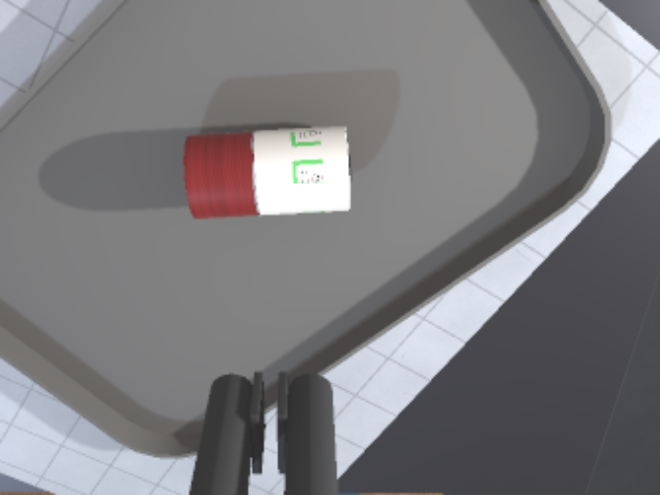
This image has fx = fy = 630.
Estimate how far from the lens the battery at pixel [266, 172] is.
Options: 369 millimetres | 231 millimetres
231 millimetres
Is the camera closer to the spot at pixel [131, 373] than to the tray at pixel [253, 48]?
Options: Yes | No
No
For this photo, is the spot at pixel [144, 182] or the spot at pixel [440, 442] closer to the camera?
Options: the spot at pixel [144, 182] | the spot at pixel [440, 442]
the spot at pixel [144, 182]
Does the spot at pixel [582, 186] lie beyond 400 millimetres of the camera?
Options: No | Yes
No
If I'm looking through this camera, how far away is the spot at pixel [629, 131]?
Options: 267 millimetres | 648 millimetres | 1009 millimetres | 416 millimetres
267 millimetres
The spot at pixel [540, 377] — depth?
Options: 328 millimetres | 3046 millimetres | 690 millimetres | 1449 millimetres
328 millimetres
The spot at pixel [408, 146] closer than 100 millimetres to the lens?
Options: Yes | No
No
